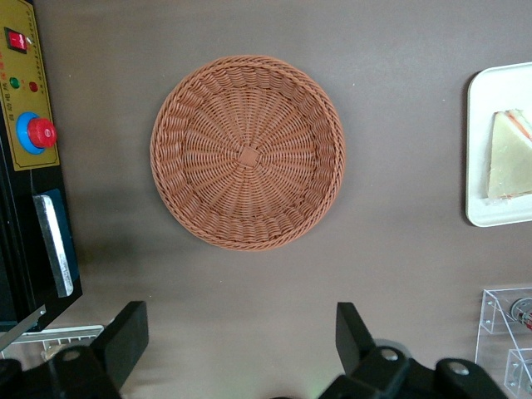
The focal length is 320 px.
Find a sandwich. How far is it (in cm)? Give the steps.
Pixel: (509, 155)
Edges: (509, 110), (509, 198)
Size in pixels = 198 - 110 = 88 px
True size ~ 14.8 cm
Depth = focal length * true size / size in pixels = 320 * 14.8 / 88 = 53.8 cm
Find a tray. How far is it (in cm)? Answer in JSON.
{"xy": [481, 150], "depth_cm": 53.7}
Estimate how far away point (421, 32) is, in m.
0.495
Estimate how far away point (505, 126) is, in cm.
52.8
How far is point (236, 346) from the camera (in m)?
0.630
